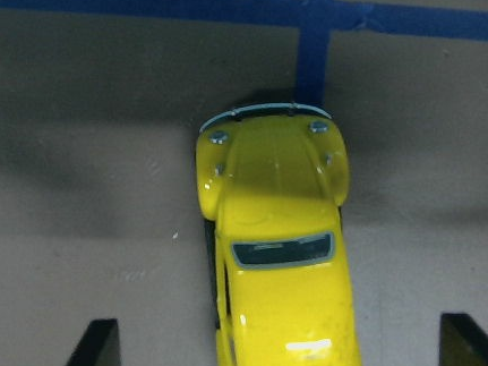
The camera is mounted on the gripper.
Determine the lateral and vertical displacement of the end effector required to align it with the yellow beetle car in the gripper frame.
left: 0.001 meters; up: 0.048 meters
